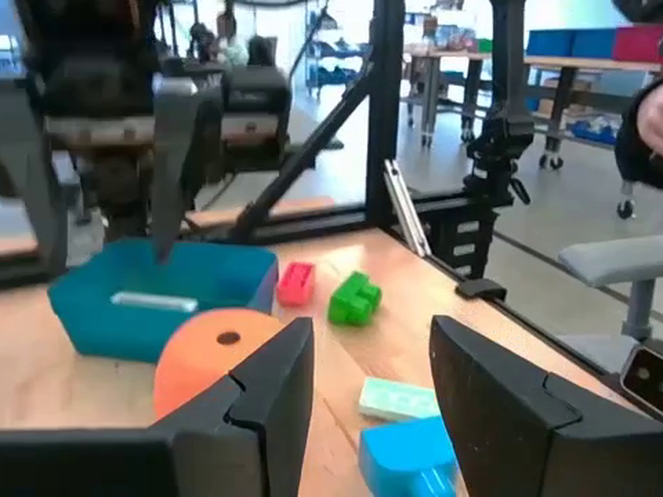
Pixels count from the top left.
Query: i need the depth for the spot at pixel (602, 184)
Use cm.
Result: 386.7 cm
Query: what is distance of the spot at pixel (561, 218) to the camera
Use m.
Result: 3.119 m
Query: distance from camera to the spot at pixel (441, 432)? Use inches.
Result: 11.6 in
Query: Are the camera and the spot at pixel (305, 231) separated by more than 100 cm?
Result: no
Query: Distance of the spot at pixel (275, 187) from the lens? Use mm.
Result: 606 mm
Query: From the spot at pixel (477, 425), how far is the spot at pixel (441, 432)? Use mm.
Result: 240 mm
